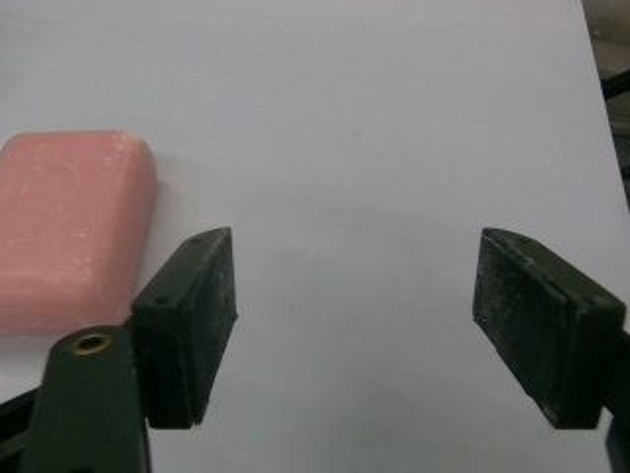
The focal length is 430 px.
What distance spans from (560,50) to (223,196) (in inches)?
8.43

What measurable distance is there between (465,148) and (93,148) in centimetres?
15.8

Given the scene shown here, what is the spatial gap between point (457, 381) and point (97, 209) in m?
0.131

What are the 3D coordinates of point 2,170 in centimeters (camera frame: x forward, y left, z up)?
(15.1, 11.0, 2.3)

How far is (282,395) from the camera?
135mm

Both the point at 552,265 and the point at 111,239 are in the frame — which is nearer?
the point at 552,265

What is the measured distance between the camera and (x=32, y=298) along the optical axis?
4.97 inches

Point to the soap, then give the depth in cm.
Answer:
(42, 231), 13.5 cm

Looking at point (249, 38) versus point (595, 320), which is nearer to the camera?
point (595, 320)

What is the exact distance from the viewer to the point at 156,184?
0.185 metres

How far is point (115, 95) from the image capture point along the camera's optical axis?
0.724 feet

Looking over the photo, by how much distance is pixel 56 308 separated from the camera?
128 millimetres

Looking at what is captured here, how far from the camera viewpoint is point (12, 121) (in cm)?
20.9

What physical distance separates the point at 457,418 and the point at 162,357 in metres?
0.101

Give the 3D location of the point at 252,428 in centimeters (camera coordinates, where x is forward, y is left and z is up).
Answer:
(12.9, 1.9, -5.8)

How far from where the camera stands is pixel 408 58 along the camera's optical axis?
0.240 m

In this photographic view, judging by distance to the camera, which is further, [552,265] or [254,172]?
[254,172]

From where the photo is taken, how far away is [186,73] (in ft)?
0.758
